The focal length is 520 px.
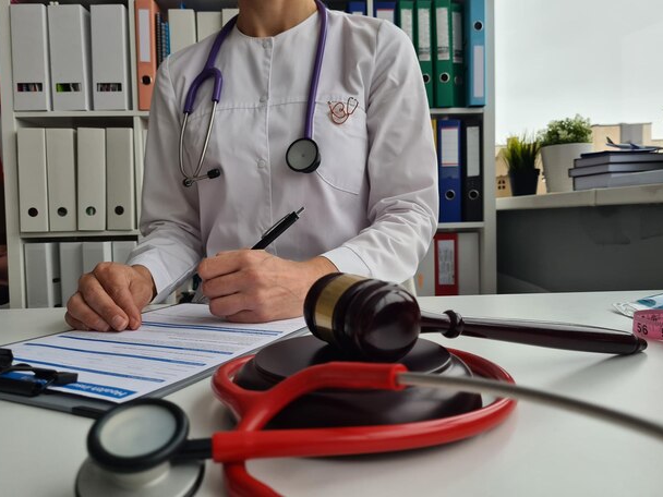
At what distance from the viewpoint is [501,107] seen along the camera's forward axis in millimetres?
2130

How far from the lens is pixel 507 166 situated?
75.1 inches

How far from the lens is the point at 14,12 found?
1722 mm

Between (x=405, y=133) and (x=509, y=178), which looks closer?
(x=405, y=133)

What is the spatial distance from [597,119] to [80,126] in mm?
1964

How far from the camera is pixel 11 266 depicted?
5.90 feet

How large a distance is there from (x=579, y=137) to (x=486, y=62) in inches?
16.1

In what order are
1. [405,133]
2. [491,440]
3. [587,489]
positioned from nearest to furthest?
[587,489], [491,440], [405,133]

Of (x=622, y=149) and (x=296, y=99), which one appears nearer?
(x=296, y=99)

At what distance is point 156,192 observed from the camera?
1.08 meters

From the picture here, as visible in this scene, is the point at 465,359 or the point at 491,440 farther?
the point at 465,359

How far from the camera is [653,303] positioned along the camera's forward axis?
646 mm

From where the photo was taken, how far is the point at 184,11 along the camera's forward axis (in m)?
1.77

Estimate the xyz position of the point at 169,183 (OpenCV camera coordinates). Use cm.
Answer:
(-34, -14, 108)

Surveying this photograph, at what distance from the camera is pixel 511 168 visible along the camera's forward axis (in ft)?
6.15

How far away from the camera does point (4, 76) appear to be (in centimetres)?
176

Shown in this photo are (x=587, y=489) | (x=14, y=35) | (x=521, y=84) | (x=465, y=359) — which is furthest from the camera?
(x=521, y=84)

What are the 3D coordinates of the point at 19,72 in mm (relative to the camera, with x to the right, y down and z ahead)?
(-1059, -597, 1759)

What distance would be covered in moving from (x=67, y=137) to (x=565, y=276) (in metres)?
1.66

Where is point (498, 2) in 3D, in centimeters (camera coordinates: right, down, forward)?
(69, -101, 213)

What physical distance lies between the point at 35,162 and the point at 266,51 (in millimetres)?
1143

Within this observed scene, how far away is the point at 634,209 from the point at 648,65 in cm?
85

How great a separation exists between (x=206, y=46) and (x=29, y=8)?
1.01m
